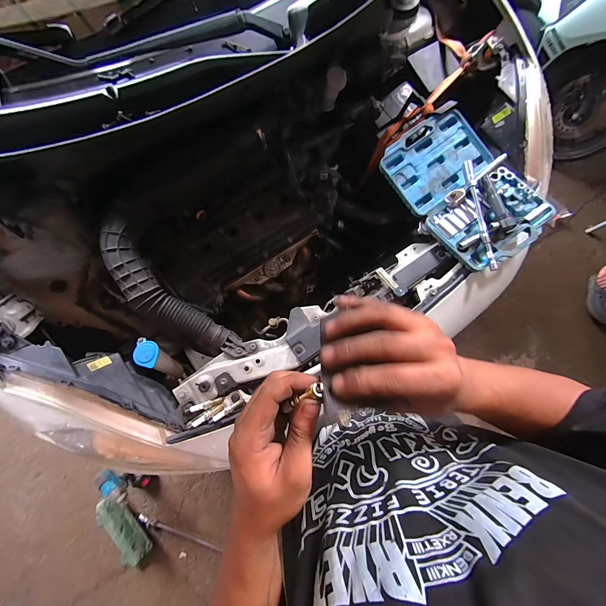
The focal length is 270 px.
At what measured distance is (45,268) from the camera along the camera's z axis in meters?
0.639

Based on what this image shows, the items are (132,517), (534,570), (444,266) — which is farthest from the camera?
(132,517)

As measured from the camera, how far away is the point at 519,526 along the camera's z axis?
0.601 feet

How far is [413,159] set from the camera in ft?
2.182

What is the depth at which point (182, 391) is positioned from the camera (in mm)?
565

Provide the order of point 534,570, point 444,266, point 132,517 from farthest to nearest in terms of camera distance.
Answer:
point 132,517
point 444,266
point 534,570

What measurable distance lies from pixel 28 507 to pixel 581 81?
10.385 feet

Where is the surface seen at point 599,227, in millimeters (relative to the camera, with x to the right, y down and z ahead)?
(1707, -434, 1540)

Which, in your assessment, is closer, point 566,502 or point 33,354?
point 566,502

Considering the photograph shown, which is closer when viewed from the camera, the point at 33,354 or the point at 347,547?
the point at 347,547

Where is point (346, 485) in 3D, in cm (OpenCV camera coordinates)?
(4.5, 19.1, 27.9)

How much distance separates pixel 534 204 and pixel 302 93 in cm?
69.2

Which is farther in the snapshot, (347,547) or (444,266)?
(444,266)

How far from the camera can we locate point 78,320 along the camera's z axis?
0.685 meters

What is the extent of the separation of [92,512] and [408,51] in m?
2.097

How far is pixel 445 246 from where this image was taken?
64.7cm

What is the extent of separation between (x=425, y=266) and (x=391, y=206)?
0.258 m

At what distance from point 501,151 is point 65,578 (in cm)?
219.2

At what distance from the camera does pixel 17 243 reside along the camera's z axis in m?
0.590

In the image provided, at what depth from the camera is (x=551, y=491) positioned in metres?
0.204

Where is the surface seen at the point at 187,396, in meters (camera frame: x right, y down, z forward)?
(-0.243, 0.197, 0.564)

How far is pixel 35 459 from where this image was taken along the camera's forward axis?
1.163m

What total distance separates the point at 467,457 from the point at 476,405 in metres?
0.076
